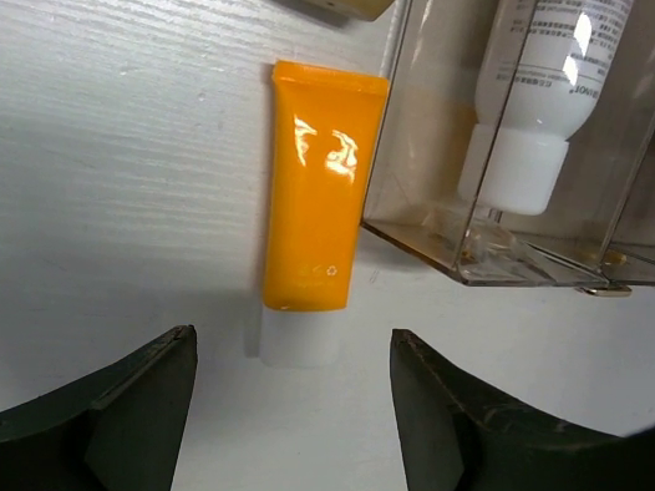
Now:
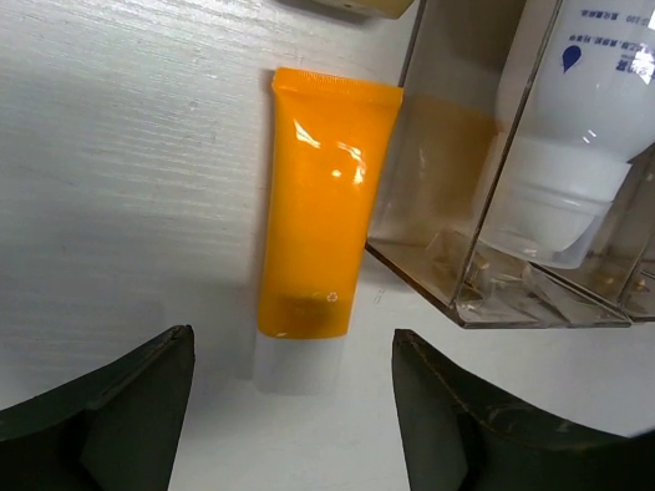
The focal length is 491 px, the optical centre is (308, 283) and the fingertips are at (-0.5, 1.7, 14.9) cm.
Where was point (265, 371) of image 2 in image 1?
[271, 343]
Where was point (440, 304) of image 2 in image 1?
[443, 268]
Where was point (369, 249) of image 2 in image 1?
[367, 227]
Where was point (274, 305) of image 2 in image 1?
[278, 280]
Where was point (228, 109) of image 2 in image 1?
[233, 99]
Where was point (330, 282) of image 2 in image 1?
[329, 257]
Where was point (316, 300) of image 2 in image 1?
[317, 274]
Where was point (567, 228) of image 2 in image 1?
[535, 198]
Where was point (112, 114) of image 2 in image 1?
[131, 103]
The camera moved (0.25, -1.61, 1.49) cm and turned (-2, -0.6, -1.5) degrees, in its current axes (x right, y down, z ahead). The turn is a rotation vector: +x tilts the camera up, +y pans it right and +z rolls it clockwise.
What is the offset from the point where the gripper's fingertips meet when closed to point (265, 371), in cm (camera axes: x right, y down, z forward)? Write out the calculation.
In image 1: (271, 343)
Lens distortion: small
With the camera's turn undone = (271, 343) rotated by (2, 0.6, 1.5) degrees = (275, 325)
Parallax in y = 325 - 371 = -46 px
Pixels from centre = 325 - 283 = 42 px
Depth = (focal length * move down - pixels from centre * move ahead) / parallax = (491 * (-1.61) - 42 * 1.49) / (-46) = (-790.51 - 62.58) / (-46) = -853.09 / (-46) = 18.5 cm
Right of the camera = (x - centre x) * depth / focal length = (265 - 308) * 18.5 / 491 = -1.6 cm
Down from the camera = (y - centre y) * depth / focal length = (371 - 283) * 18.5 / 491 = 3.3 cm
Offset = (right, down, depth) - fingertips = (-1.6, 3.3, 18.5) - (-0.5, 1.7, 14.9) = (-1.1, 1.6, 3.6) cm
Is that point where the fingertips would close? no
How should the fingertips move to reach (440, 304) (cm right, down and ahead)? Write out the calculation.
In image 1: (443, 268)
Lens distortion: small
With the camera's turn undone = (443, 268) rotated by (2, 0.6, 1.5) degrees = (449, 254)
Parallax in y = 254 - 304 = -50 px
Pixels from centre = 254 - 283 = -29 px
Depth = (focal length * move down - pixels from centre * move ahead) / parallax = (491 * (-1.61) - (-29) * 1.49) / (-50) = (-790.51 - (-43.21)) / (-50) = -747.3 / (-50) = 14.9 cm
Right of the camera = (x - centre x) * depth / focal length = (440 - 308) * 14.9 / 491 = 4.0 cm
Down from the camera = (y - centre y) * depth / focal length = (304 - 283) * 14.9 / 491 = 0.6 cm
Offset = (right, down, depth) - fingertips = (4.0, 0.6, 14.9) - (-0.5, 1.7, 14.9) = (4.5, -1.1, 0.0) cm
Is that point where the fingertips would close? maybe
